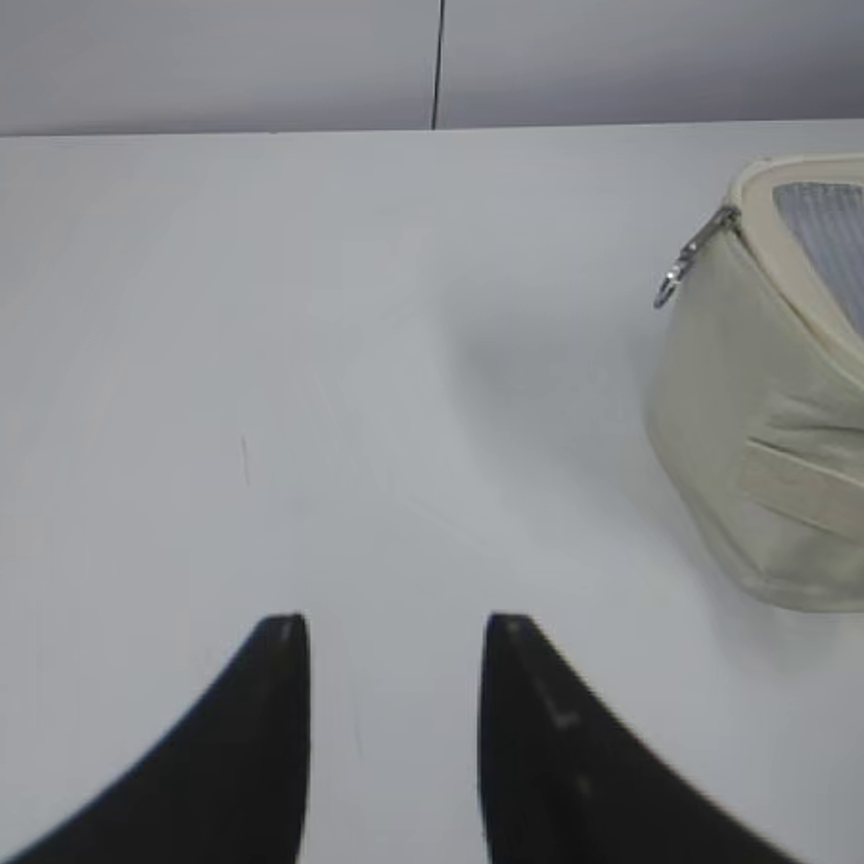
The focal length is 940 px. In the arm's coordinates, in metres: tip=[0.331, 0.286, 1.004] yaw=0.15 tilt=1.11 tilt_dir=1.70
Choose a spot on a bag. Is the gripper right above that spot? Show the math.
Bag: at (818, 418)
Spot straight below the gripper: below the image
Offset right in the image ~ 0.151 m
Offset up in the image ~ 0.160 m
Image right, in the arm's axes = (cos(yaw), sin(yaw)) = (cos(0.15), sin(0.15)) = (0.989, 0.149)
Image up, in the arm's axes = (-sin(yaw), cos(yaw)) = (-0.149, 0.989)
Move = offset right * image right + offset up * image up = 0.151 * (0.989, 0.149) + 0.160 * (-0.149, 0.989) = (0.125, 0.181) m
Target = tip + move = (0.331, 0.286) + (0.125, 0.181) = (0.456, 0.467) m
Distance to move = sqrt(0.125**2 + 0.181**2) = 0.220 m
Lined up (within 0.02 m)? 0.220 >= 0.02, so no
